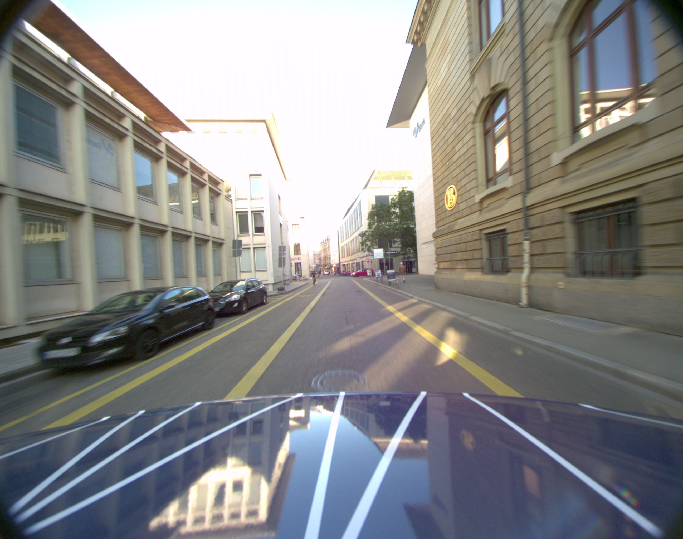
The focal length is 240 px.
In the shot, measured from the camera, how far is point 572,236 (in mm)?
5956

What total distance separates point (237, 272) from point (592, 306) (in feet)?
69.9

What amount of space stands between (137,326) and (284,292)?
15.1 m

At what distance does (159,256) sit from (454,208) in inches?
578

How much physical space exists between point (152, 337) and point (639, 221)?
10.2 meters

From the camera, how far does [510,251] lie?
7.92 meters

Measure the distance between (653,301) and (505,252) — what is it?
14.7 ft

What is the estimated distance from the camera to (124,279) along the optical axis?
391 inches

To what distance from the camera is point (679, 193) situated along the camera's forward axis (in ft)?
13.0

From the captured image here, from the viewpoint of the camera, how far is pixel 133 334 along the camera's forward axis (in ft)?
15.3

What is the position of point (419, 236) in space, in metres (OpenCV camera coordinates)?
(10.28, -4.74, 32.34)

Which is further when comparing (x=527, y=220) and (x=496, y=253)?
(x=496, y=253)

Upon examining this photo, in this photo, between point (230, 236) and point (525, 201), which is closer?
point (525, 201)

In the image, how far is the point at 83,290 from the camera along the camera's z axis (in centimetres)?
821

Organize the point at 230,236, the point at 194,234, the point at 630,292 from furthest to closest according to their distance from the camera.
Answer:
the point at 230,236
the point at 194,234
the point at 630,292

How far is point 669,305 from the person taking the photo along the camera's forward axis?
4113 millimetres

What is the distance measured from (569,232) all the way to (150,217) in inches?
629

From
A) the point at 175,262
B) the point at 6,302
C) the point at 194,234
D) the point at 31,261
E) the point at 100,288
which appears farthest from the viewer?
the point at 194,234

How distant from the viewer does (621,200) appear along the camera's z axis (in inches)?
192

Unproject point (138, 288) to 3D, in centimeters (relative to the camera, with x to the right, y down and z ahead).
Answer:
(-873, 69, 1023)

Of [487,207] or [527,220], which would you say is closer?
[527,220]

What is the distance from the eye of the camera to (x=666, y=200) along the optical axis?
411cm

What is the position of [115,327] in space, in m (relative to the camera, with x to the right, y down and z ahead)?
(-4.41, 1.06, 4.65)
